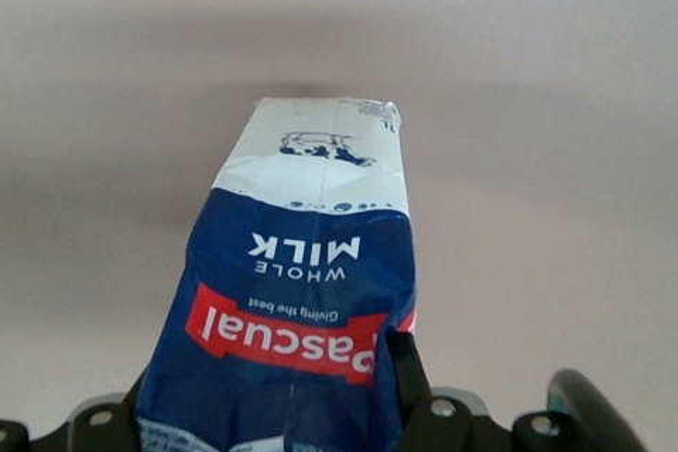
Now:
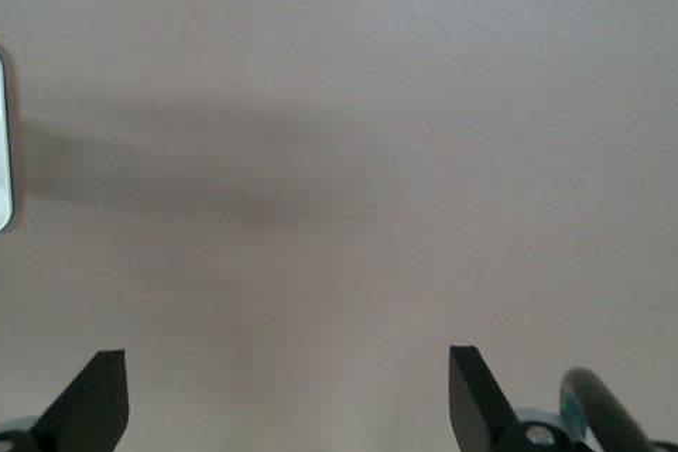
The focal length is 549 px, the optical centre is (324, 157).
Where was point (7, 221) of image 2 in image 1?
out of view
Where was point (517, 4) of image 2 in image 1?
out of view
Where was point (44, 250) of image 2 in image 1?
out of view
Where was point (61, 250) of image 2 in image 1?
out of view
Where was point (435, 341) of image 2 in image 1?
hidden
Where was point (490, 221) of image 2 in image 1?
[484, 258]
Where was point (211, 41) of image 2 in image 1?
[101, 61]
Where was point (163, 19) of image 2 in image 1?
[37, 37]
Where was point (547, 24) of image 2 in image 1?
[545, 0]
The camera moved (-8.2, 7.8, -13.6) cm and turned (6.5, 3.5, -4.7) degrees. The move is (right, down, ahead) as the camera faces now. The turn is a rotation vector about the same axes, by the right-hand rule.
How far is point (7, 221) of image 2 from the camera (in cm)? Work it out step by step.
Same point in image 1: out of view, so can't triangulate
Depth by eye ≈ 61.1 cm
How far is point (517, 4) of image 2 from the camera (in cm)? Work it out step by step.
Same point in image 1: out of view, so can't triangulate
Depth by eye ≈ 53.8 cm
